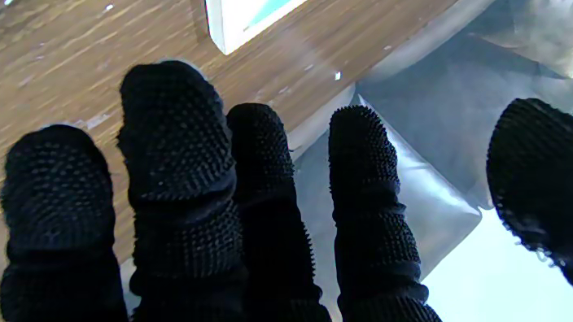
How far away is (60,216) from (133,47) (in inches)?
4.23

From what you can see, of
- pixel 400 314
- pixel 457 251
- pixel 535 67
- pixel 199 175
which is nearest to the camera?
pixel 199 175

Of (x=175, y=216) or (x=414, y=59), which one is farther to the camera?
(x=414, y=59)

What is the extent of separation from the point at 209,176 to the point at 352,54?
366 mm

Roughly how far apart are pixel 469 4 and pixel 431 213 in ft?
1.002

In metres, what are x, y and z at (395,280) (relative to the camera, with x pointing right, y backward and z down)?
(0.027, -0.115, 0.030)

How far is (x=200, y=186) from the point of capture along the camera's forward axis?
2.87 inches

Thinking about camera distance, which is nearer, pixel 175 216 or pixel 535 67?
pixel 175 216

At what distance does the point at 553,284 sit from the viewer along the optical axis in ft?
1.675

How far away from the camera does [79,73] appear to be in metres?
0.154

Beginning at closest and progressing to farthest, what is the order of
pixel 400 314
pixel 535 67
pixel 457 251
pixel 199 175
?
pixel 199 175 < pixel 400 314 < pixel 457 251 < pixel 535 67

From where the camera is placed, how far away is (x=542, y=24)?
0.646 meters

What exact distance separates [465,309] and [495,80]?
29.4 centimetres

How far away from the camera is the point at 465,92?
57.2 cm

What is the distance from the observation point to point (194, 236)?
0.076 m

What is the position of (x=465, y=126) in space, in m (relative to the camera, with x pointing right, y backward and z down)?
(0.217, -0.554, -0.043)

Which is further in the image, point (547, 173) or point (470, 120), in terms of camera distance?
point (470, 120)

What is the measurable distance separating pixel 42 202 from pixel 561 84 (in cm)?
70.4

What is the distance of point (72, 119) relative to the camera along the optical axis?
0.174m

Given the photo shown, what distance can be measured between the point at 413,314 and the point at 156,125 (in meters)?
0.079

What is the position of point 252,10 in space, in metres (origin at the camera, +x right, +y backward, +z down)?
(-0.015, -0.190, -0.065)

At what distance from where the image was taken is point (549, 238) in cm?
7.3

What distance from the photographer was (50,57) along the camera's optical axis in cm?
13.7
